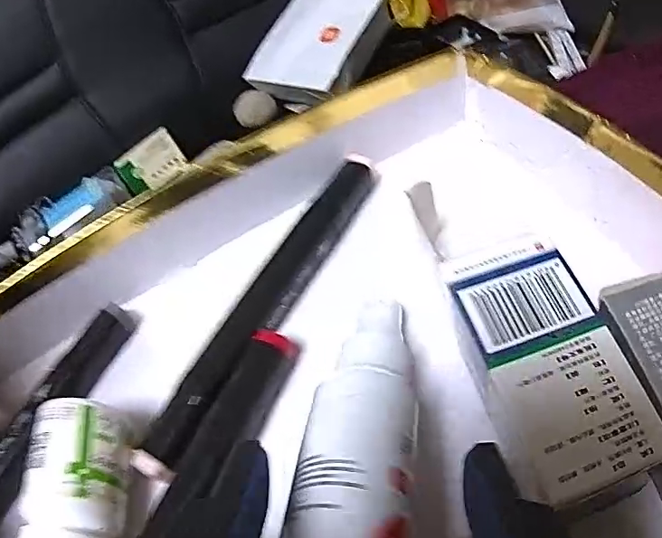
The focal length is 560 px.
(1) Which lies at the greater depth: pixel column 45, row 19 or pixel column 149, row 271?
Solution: Out of pixel column 45, row 19 and pixel column 149, row 271, the one further from the camera is pixel column 45, row 19.
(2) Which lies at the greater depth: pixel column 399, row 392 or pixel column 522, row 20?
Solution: Out of pixel column 399, row 392 and pixel column 522, row 20, the one further from the camera is pixel column 522, row 20.
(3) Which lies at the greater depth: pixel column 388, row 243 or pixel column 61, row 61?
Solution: Out of pixel column 388, row 243 and pixel column 61, row 61, the one further from the camera is pixel column 61, row 61.
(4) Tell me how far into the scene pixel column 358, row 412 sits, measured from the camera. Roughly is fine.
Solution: The photo places pixel column 358, row 412 at a depth of 0.13 m.
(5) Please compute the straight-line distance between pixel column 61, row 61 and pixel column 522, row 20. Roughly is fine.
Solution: Pixel column 61, row 61 and pixel column 522, row 20 sit about 0.81 m from each other.
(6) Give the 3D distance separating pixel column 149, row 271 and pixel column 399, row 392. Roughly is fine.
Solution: Going straight from pixel column 149, row 271 to pixel column 399, row 392 covers 0.12 m.
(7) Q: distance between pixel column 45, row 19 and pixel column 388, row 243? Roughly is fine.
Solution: The 3D distance between pixel column 45, row 19 and pixel column 388, row 243 comes to 0.85 m.
